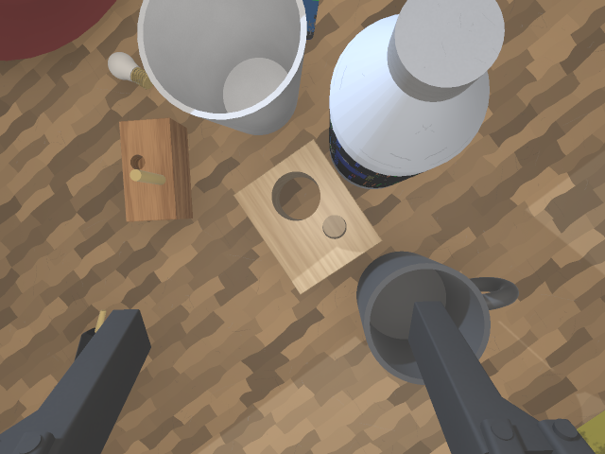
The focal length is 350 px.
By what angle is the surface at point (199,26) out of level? Approximately 82°.
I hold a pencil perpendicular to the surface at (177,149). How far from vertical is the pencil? Approximately 90°.
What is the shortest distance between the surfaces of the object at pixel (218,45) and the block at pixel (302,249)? Approximately 2 cm.
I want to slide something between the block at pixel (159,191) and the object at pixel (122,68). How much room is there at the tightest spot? Approximately 3 cm.
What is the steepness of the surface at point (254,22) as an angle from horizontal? Approximately 82°.
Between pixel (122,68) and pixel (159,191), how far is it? Approximately 10 cm.
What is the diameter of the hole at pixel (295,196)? Approximately 3 cm.
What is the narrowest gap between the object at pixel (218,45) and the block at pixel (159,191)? Approximately 3 cm.
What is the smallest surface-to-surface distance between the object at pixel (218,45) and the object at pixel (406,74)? Approximately 2 cm.
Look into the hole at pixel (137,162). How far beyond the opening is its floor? Approximately 1 cm.
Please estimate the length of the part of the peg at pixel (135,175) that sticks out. Approximately 3 cm.
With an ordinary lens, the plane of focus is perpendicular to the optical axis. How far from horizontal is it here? Approximately 5°.
